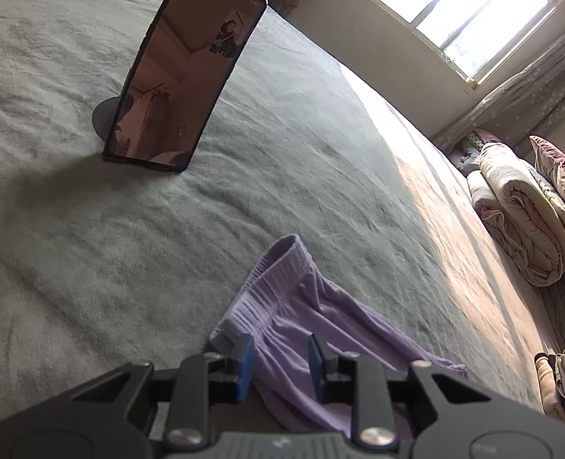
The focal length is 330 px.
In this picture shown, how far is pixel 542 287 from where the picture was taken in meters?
1.063

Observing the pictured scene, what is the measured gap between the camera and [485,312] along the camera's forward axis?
0.519 metres

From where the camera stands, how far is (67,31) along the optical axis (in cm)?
30.5

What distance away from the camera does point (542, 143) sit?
1227 millimetres

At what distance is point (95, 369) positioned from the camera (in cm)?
12.9

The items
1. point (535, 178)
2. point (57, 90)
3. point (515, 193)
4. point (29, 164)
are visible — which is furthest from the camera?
point (535, 178)

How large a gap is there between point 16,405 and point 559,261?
1.520 metres

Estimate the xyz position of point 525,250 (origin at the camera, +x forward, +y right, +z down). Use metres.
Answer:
(1.031, 0.948, 0.057)

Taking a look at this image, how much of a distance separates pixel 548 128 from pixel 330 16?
192.2 cm

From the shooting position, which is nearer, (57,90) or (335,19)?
(57,90)

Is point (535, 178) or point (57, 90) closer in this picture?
point (57, 90)

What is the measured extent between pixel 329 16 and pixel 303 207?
8.068ft

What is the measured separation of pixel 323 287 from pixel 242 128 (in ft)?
0.700

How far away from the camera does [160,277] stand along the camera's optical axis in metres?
0.189

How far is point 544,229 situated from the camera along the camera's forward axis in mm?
977

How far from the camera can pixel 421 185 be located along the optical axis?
752mm

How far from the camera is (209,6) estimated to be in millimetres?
198

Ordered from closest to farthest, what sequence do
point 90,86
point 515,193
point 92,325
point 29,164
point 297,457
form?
point 297,457
point 92,325
point 29,164
point 90,86
point 515,193

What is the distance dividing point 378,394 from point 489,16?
118.72 inches

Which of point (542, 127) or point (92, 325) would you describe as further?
point (542, 127)

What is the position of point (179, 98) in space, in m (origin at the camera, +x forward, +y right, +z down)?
(0.233, -0.079, -0.102)

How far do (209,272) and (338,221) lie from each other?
0.191m

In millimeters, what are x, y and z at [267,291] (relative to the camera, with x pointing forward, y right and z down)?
(212, -10, 40)
